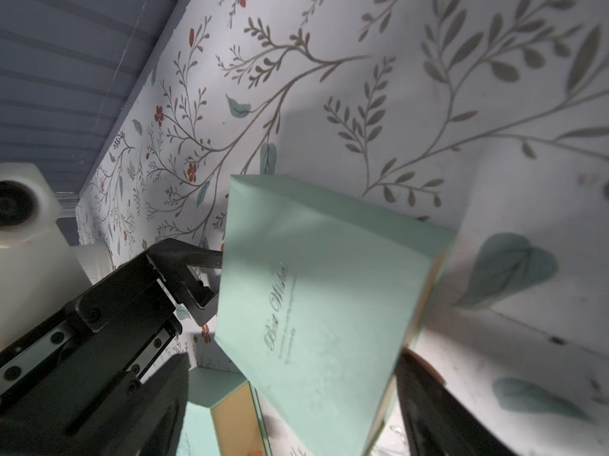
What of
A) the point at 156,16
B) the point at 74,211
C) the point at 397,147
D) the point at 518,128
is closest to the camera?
the point at 518,128

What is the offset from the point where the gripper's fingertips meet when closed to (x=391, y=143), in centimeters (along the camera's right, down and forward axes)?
(3.8, -8.1, 0.9)

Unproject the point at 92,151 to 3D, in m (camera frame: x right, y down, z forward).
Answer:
(-0.378, -0.127, 0.438)

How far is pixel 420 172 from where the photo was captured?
99 millimetres

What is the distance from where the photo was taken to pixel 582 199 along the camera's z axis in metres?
0.074

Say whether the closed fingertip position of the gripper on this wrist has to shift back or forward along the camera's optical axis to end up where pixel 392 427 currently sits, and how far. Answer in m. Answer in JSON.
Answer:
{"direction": "forward", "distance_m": 0.024}

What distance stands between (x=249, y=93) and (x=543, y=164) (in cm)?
14.1

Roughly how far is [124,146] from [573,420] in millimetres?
400

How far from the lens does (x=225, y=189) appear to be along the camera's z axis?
181mm

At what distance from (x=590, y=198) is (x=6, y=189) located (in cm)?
21.1

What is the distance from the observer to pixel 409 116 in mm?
99

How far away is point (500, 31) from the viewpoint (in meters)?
0.080

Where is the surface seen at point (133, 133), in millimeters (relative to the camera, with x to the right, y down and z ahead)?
(-193, -100, 279)

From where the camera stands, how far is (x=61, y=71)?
0.857 ft

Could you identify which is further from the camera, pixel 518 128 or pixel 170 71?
pixel 170 71

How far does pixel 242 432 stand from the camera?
173mm

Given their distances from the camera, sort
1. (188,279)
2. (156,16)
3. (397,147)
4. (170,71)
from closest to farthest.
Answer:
(397,147) → (188,279) → (170,71) → (156,16)

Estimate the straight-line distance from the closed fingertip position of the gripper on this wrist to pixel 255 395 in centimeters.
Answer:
11.3

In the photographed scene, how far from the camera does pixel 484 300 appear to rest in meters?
0.091

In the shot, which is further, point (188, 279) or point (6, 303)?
point (188, 279)

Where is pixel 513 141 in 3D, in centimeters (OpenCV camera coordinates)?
(6.5, -2.5, 8.2)

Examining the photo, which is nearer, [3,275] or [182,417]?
[182,417]

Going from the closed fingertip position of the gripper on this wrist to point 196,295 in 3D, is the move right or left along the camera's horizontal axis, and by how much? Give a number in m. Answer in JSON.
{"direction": "left", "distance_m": 0.072}

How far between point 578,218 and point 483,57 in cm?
5.3

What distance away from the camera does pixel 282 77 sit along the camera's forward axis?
0.136 metres

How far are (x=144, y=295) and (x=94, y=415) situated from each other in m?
0.059

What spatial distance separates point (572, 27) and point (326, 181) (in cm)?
8.8
